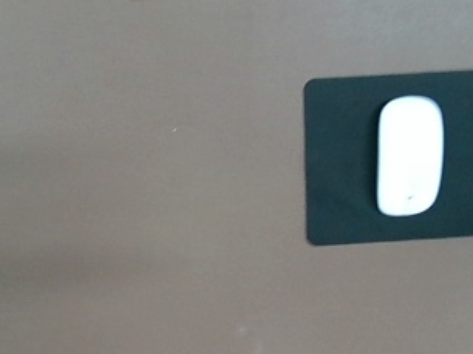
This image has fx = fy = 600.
Operator: How broad is the mouse at pixel [410, 155]?
Robot: about 6.3 centimeters
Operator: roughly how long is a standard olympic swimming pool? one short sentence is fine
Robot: an olympic swimming pool is 50 metres long.
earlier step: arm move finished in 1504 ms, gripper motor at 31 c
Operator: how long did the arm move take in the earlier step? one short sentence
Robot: the arm move took 1504 ms.
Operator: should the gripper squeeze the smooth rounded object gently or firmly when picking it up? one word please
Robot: gently
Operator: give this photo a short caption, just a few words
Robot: white mouse on a dark mat
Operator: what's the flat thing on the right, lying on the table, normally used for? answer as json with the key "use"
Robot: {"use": "giving a computer mouse a smooth surface to move on"}
